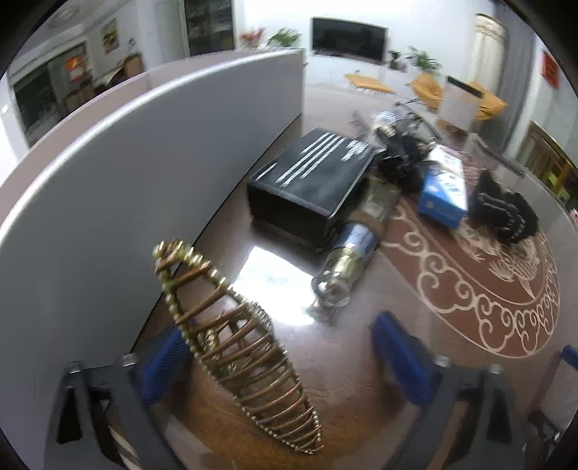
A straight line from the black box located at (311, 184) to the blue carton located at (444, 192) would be 12 cm long.
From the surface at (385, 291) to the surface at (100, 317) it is 16 cm.
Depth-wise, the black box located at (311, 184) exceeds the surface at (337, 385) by 3 cm.
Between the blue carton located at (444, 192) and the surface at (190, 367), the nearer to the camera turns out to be the surface at (190, 367).
